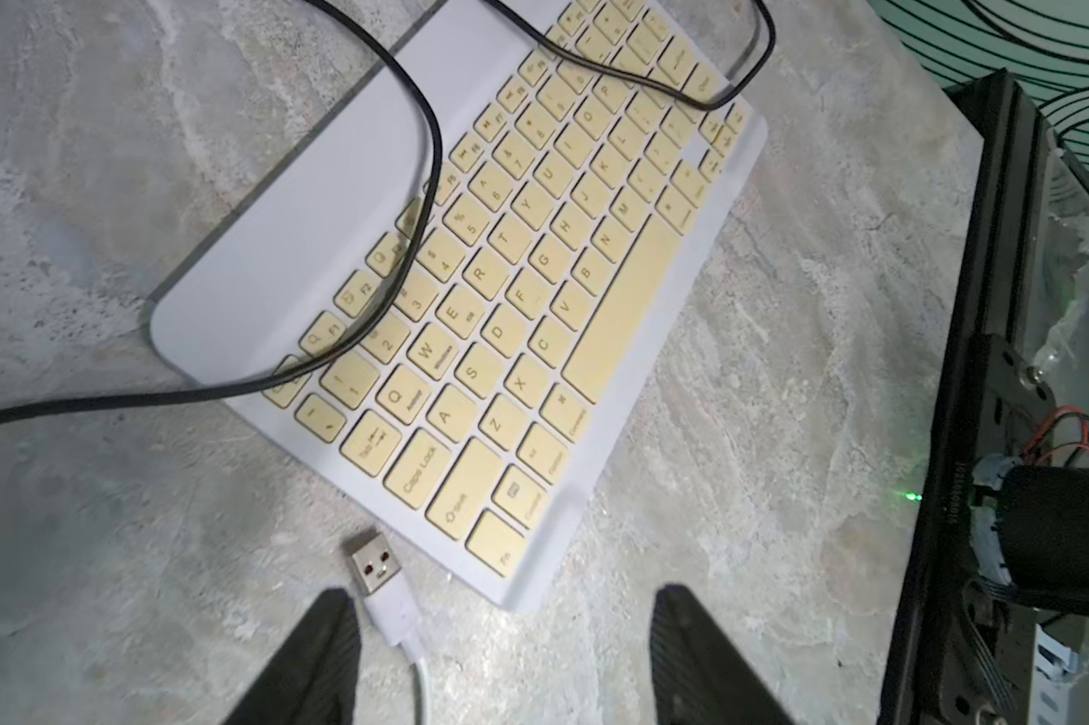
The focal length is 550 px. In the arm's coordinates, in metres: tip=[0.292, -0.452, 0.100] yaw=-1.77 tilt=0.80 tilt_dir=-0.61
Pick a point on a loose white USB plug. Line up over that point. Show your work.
Loose white USB plug: pixel (380, 577)
Where the gripper would land: (398, 540)
Error right in the picture ≈ -0.004 m
Error up in the picture ≈ -0.010 m
Picture right, in the arm's axes = (cos(yaw), sin(yaw)) = (cos(-1.77), sin(-1.77)) = (-0.198, -0.980)
Picture up, in the arm's axes = (-sin(yaw), cos(yaw)) = (0.980, -0.198)
Move = error right × picture right + error up × picture up = -0.004 × (-0.198, -0.980) + (-0.010) × (0.980, -0.198) = (-0.009, 0.006) m
Goal = tip + move = (0.292, -0.452) + (-0.009, 0.006) = (0.283, -0.446) m
Length of the move = √((-0.009)² + 0.006²) = 0.011 m
Lined up to begin with (within 0.02 m)? 0.011 < 0.02, so yes
